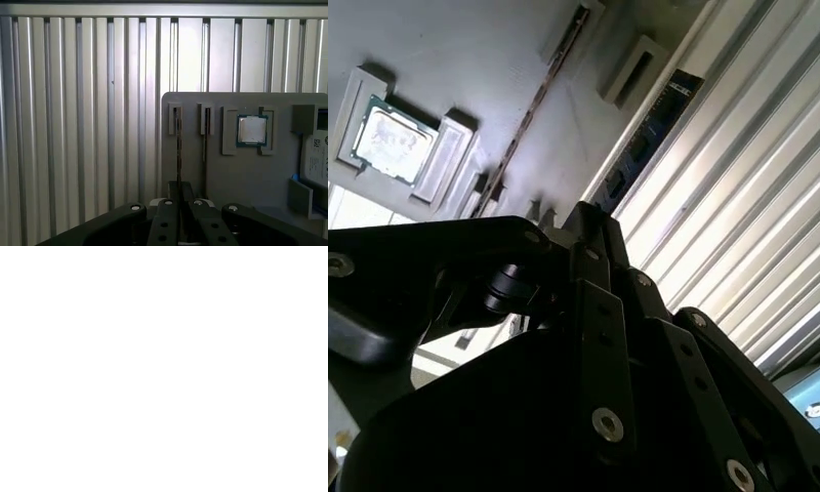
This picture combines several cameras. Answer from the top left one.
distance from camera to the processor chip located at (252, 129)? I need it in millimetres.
From the lens, the processor chip located at (252, 129) is about 235 mm away.
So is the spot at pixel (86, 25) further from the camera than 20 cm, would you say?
Yes.
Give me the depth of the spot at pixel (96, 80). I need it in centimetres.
The distance between the lens and the spot at pixel (96, 80) is 25.4 cm.
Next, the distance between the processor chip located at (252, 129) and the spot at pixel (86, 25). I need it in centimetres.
A string stretched from the processor chip located at (252, 129) to the spot at pixel (86, 25) would measure 23.8 cm.
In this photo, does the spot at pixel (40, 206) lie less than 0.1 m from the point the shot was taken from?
No.
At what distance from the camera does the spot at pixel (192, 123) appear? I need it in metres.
Looking through the camera, the spot at pixel (192, 123) is about 0.247 m away.
